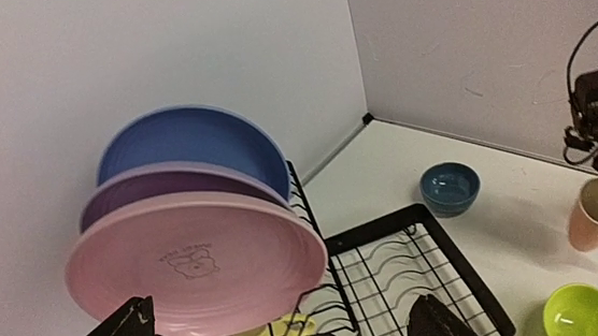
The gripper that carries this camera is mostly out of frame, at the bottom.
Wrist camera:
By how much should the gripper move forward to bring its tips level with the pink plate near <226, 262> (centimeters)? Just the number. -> 13.8
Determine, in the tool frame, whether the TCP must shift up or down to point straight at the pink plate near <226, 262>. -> down
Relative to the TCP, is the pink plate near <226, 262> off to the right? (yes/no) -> No.
